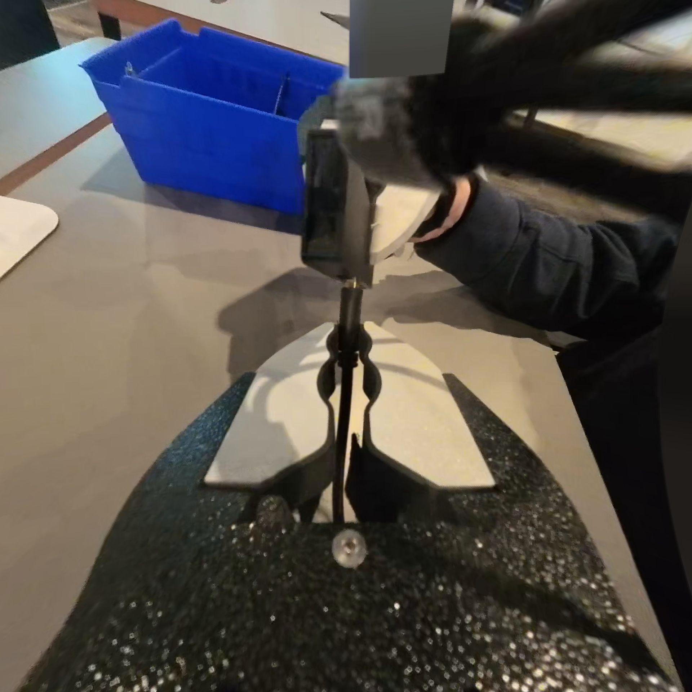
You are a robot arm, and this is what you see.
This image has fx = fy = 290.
point [190, 204] z distance from camera: 0.333 meters
distance from camera to point [353, 511]: 0.194 meters
straight-line distance point [328, 66] to point [190, 204]: 0.270 meters
camera range to point [324, 483]: 0.076 meters
point [62, 45] depth estimate: 2.070 meters
point [83, 251] z distance from camera: 0.266 meters
depth of point [61, 200]: 0.295 meters
